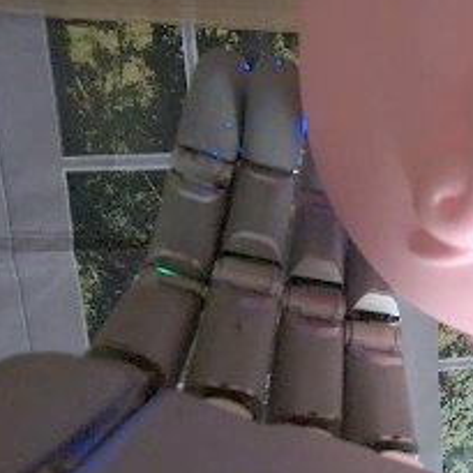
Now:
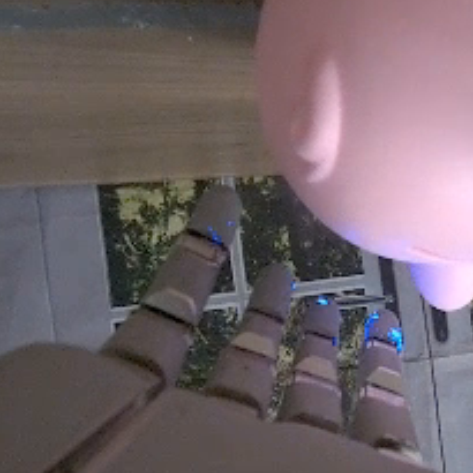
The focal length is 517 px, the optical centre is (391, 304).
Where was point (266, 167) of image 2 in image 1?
[230, 18]
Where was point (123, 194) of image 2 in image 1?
[74, 32]
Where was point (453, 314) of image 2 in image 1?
hidden
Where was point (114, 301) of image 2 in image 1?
[65, 149]
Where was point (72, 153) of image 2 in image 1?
out of view
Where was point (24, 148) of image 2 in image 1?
out of view
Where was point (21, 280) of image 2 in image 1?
out of view
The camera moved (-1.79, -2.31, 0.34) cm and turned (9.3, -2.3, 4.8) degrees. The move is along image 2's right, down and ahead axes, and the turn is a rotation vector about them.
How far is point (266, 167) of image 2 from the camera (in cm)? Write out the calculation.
In image 1: (230, 18)
Lens distortion: small, but non-square pixels can throw off triangulation
Depth: about 45.7 cm
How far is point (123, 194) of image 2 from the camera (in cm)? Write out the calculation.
In image 1: (74, 32)
Lens distortion: small, but non-square pixels can throw off triangulation
Depth: about 46.6 cm
